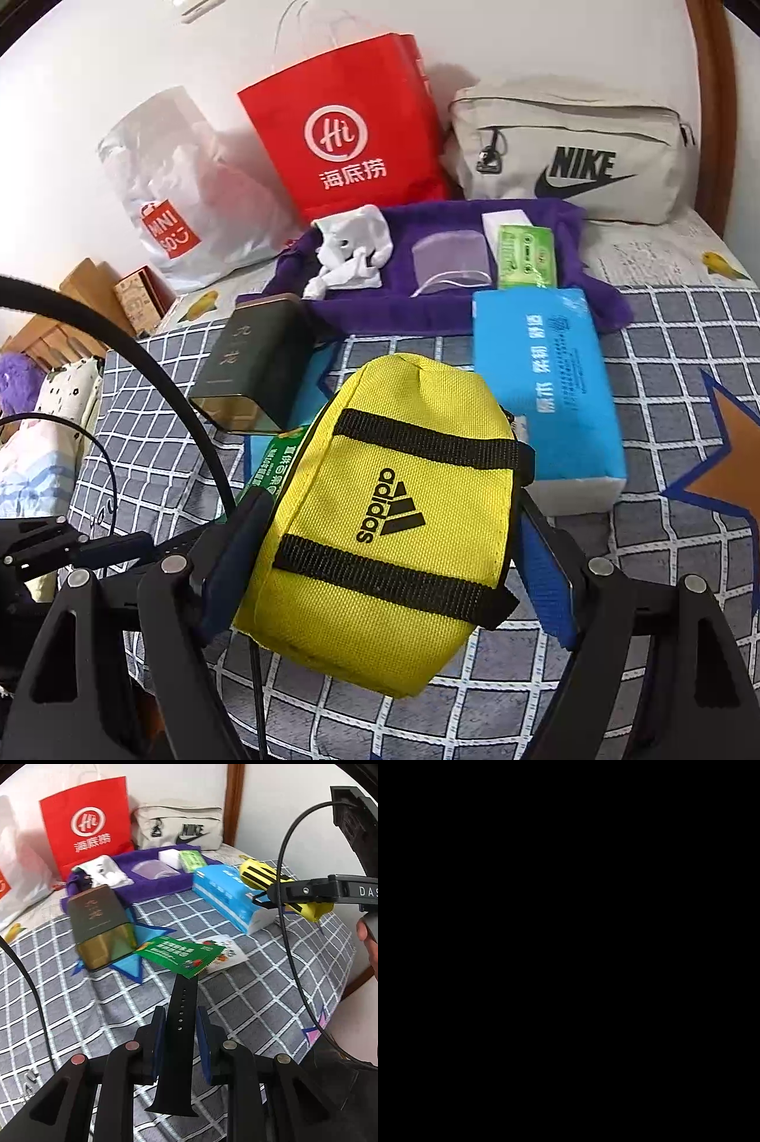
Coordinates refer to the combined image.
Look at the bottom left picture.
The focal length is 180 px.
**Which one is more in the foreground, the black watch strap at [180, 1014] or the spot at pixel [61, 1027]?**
Going with the black watch strap at [180, 1014].

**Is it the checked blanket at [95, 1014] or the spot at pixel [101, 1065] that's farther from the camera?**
The checked blanket at [95, 1014] is more distant.

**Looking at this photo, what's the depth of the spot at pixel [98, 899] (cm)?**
Somewhere near 23.3 centimeters.

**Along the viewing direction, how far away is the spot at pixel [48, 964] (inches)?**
Looks like 8.7 inches.

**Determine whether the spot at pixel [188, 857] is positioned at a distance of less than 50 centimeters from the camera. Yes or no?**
Yes

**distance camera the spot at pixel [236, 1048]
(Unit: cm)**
Close to 7.3 centimeters.

